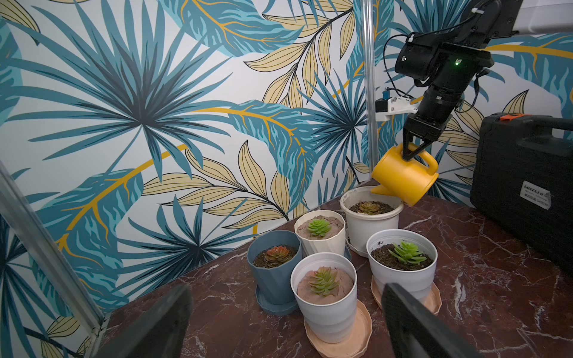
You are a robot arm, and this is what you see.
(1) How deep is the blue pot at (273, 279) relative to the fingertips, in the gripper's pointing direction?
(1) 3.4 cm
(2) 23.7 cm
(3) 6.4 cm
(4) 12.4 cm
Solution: (2)
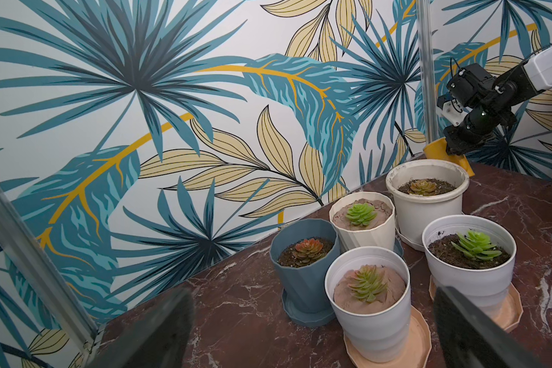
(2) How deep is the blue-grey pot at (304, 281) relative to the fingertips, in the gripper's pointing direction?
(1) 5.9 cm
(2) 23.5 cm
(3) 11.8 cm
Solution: (2)
